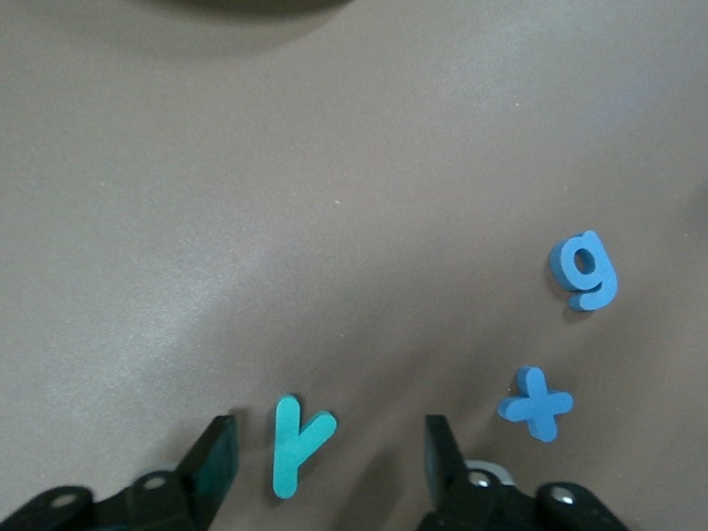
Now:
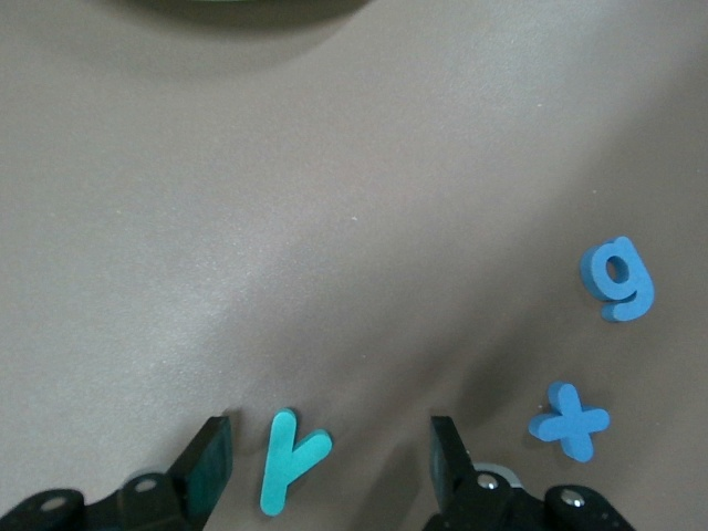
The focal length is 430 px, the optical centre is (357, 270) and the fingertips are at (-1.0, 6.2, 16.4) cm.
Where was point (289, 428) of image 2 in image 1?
[293, 412]
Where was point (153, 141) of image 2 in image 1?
[140, 116]
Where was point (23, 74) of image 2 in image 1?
[9, 41]
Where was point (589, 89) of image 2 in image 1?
[563, 91]
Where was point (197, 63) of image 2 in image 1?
[188, 43]
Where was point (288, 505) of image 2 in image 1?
[299, 487]
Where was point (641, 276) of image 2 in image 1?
[605, 268]
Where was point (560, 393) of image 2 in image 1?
[528, 376]
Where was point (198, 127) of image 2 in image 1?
[186, 105]
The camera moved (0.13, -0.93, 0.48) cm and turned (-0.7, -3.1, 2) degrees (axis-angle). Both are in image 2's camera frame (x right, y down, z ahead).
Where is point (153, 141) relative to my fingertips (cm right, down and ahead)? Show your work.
In image 1: (140, 116)
Lens distortion: small
Without the rotation = (140, 116) rotated by (0.7, 3.1, -2) degrees = (162, 121)
Parallax in y = 121 − 141 = -20 px
Pixels from centre = 121 − 270 = -149 px
Depth = (focal length × move down − pixels from centre × move ahead) ÷ parallax = (430 × (-0.93) − (-149) × 0.48) ÷ (-20) = (-399.9 − (-71.52)) ÷ (-20) = -328.38 ÷ (-20) = 16.4 cm
Right of the camera = (x − centre x) × depth ÷ focal length = (153 − 357) × 16.4 ÷ 430 = -7.8 cm
Down from the camera = (y − centre y) × depth ÷ focal length = (141 − 270) × 16.4 ÷ 430 = -4.9 cm
From the fingertips = (right, down, depth) − fingertips = (-7.8, -4.9, 16.4) − (-1.0, 6.2, 16.4) = (-6.8, -11.1, 0.0) cm
Between the fingers? no
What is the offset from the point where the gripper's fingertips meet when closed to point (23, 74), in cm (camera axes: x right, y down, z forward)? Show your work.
In image 1: (9, 41)
Lens distortion: small
Without the rotation = (9, 41) rotated by (0.7, 3.1, -2) degrees = (36, 55)
Parallax in y = 55 − 74 = -19 px
Pixels from centre = 55 − 270 = -215 px
Depth = (focal length × move down − pixels from centre × move ahead) ÷ parallax = (430 × (-0.93) − (-215) × 0.48) ÷ (-19) = (-399.9 − (-103.2)) ÷ (-19) = -296.7 ÷ (-19) = 15.6 cm
Right of the camera = (x − centre x) × depth ÷ focal length = (23 − 357) × 15.6 ÷ 430 = -12.1 cm
Down from the camera = (y − centre y) × depth ÷ focal length = (74 − 270) × 15.6 ÷ 430 = -7.1 cm
From the fingertips = (right, down, depth) − fingertips = (-12.1, -7.1, 15.6) − (-1.0, 6.2, 16.4) = (-11.1, -13.3, -0.8) cm
Between the fingers? no
